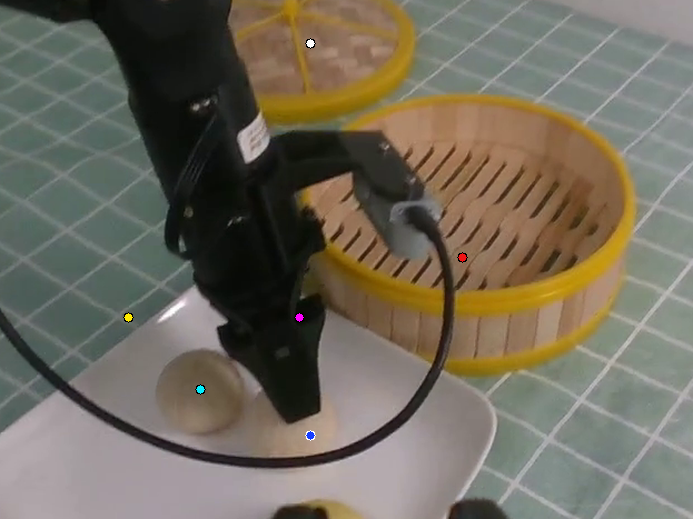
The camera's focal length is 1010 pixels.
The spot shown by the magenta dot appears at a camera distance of 51.7 centimeters.
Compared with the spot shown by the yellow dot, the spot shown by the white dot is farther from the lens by 22.7 centimeters.
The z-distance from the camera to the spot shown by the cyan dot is 58.6 centimeters.
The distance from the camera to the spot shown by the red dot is 69.8 centimeters.
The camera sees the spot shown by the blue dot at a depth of 57.7 centimeters.
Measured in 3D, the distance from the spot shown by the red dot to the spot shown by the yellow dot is 23.7 centimeters.
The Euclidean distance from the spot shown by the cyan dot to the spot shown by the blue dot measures 7.0 centimeters.
